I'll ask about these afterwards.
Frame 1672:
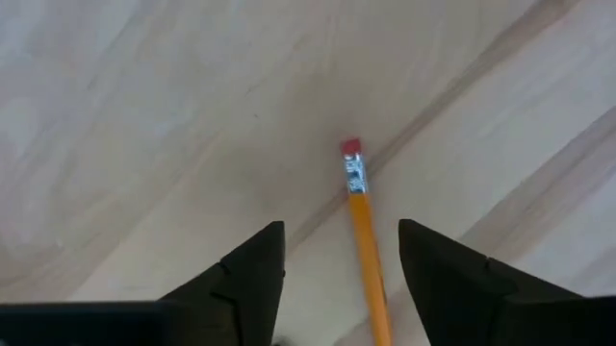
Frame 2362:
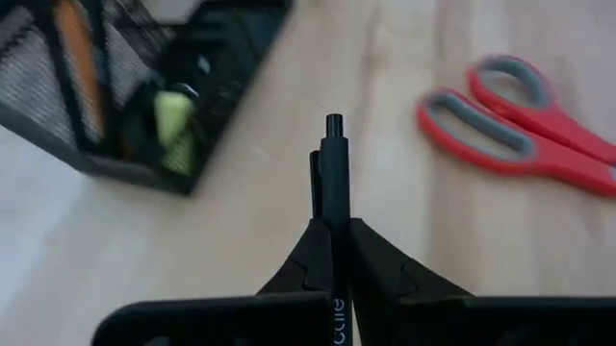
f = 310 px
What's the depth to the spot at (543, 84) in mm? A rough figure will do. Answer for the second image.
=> 182
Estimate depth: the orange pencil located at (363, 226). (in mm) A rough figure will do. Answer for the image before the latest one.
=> 120
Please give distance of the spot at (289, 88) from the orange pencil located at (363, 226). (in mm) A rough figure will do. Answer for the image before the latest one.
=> 58
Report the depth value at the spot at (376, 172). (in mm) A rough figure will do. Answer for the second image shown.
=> 183
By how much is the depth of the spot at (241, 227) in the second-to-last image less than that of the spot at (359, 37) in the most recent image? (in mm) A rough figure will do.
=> 130
